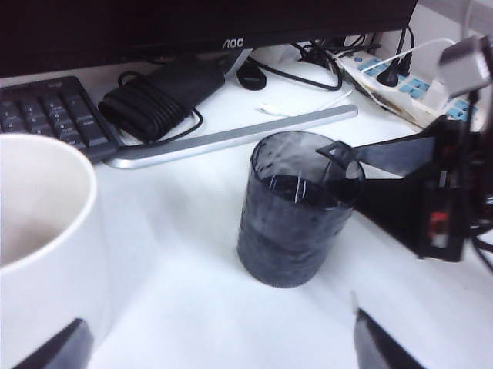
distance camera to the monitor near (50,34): 27 cm.
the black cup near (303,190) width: 7 cm.
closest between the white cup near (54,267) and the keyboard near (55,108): The white cup.
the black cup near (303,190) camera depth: 27 cm.
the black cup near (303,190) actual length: 12 cm.
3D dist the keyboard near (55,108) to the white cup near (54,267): 25 cm.
